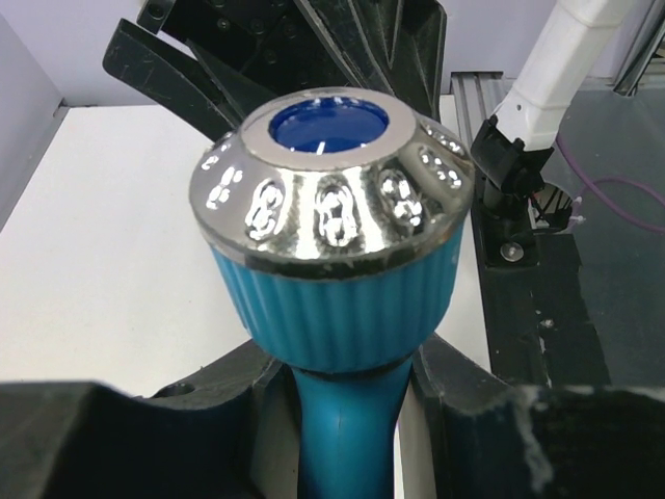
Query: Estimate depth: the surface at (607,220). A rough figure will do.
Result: Looks like 60 centimeters.
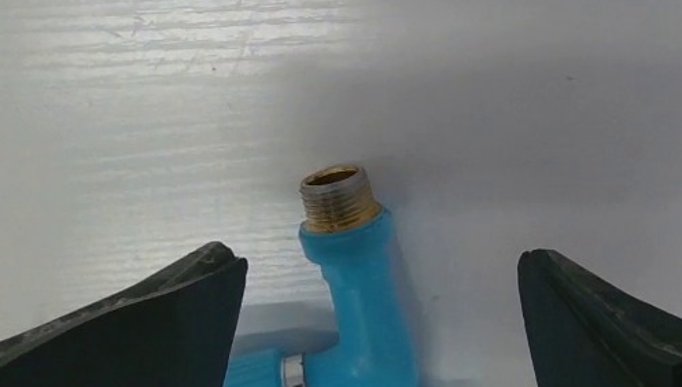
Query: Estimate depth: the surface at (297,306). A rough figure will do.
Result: Looks like 21 centimeters.
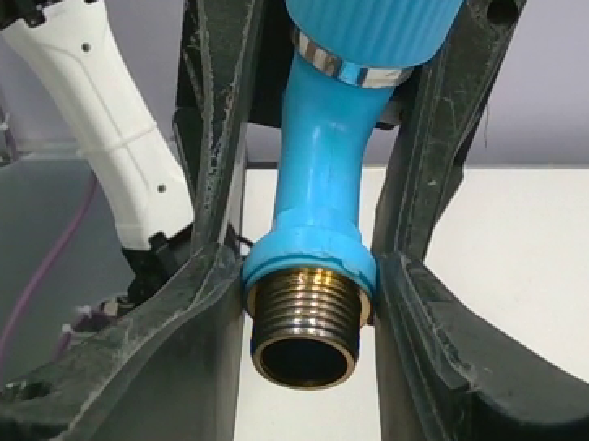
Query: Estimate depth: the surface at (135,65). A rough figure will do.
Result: Looks like 80 centimeters.
